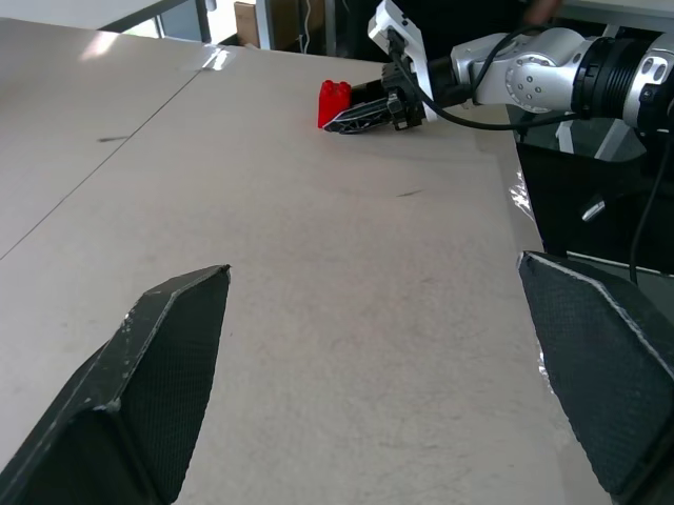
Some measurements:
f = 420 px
Question: Compare the depth of the spot at pixel 470,274 and the spot at pixel 645,366; which is closer to the camera?
Answer: spot at pixel 645,366

Question: Out of the spot at pixel 331,215 and the spot at pixel 264,332, which is closer in?
Answer: spot at pixel 264,332

Question: Check whether the spot at pixel 621,343 lies at a greater depth than the spot at pixel 517,100. (yes/no)
Answer: No.

Question: How far back from the lens is the spot at pixel 135,402? In cm, please. Leave out the unit.
Answer: 6.1

Question: How far does the spot at pixel 621,343 sit from the spot at pixel 645,366? In cm, please. Leave out the unit.
Answer: 0.6

